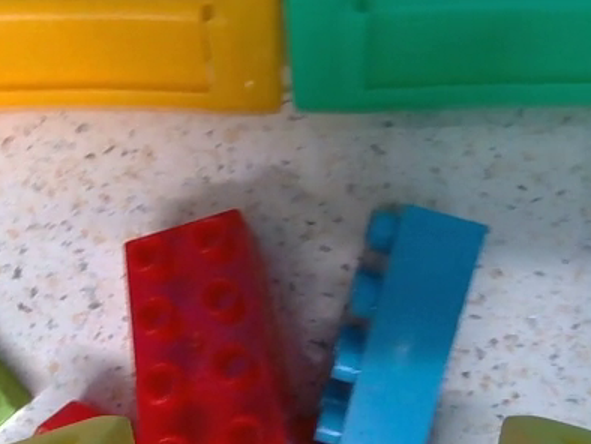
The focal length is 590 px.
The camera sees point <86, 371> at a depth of 17.0 centimetres.
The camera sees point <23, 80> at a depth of 13.5 centimetres.
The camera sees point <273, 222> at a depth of 16.4 centimetres.
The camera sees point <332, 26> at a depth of 11.3 centimetres.
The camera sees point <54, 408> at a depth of 17.2 centimetres.
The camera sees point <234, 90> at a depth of 13.0 centimetres.
